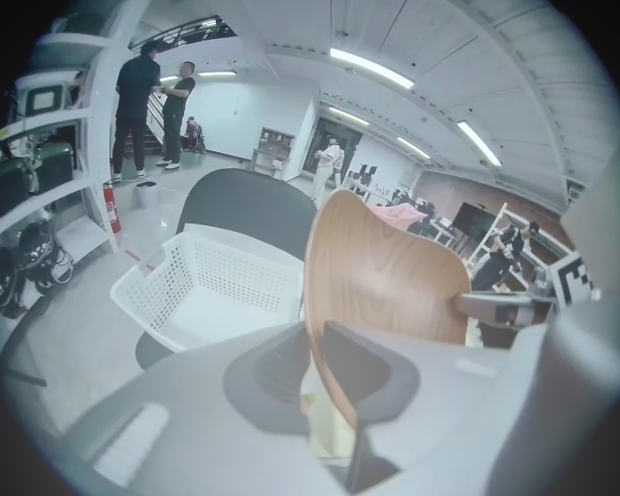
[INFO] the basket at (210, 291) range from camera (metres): 0.443
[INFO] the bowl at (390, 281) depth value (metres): 0.188
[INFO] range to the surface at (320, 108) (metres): 3.923
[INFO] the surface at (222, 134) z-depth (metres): 3.230
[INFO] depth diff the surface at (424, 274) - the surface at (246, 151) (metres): -3.275
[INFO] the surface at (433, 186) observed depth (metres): 4.303
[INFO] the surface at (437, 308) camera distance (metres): 0.174
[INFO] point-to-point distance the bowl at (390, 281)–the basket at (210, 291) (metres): 0.522
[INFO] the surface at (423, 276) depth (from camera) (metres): 0.186
